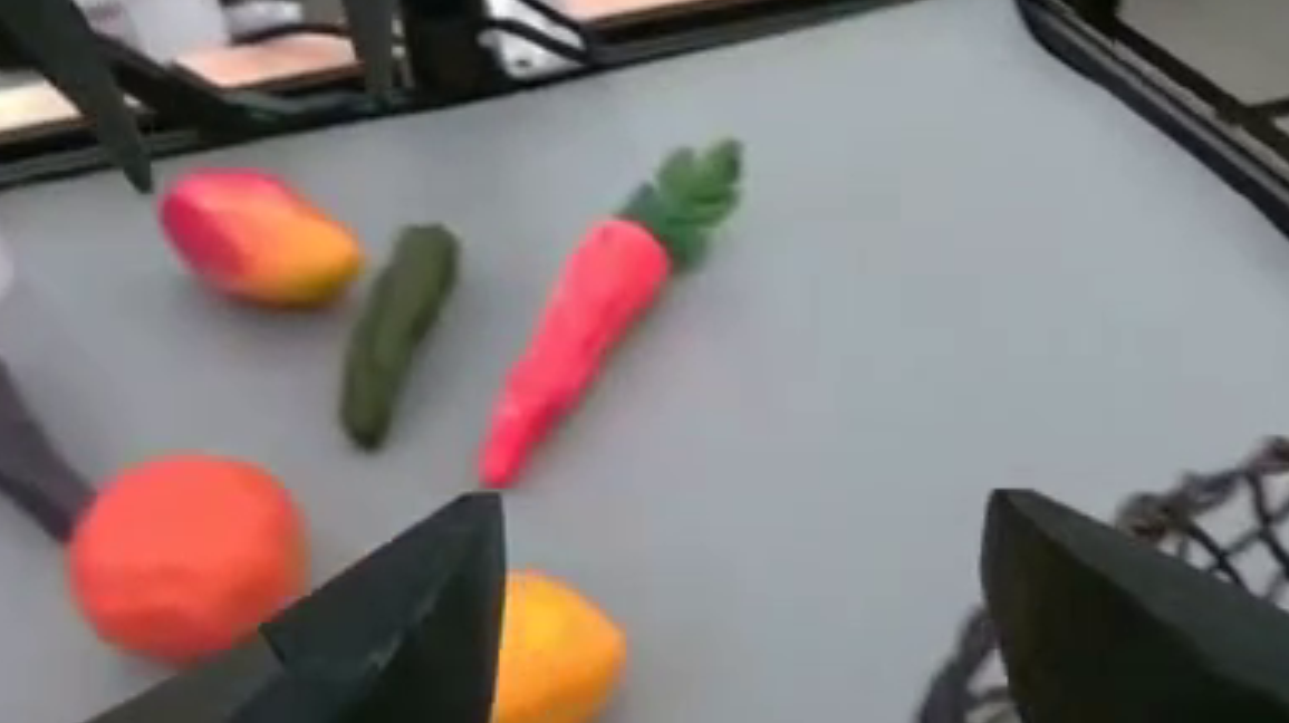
Query: For a two-finger grasp, how wide is the red-and-yellow fruit?
[A] 2.3 in [B] 9.0 in [C] 17.8 in [D] 4.6 in
Result: A
Query: I'm wondering how far the cucumber at pixel [396, 319] is from the carrot at pixel [584, 326].
[A] 3.5 in [B] 6.7 in [C] 13.0 in [D] 1.8 in
Result: A
Query: Tell me the distance from the viewpoint to the carrot.
[A] 8.6 in [B] 37.5 in [C] 17.9 in [D] 78.5 in
Result: C
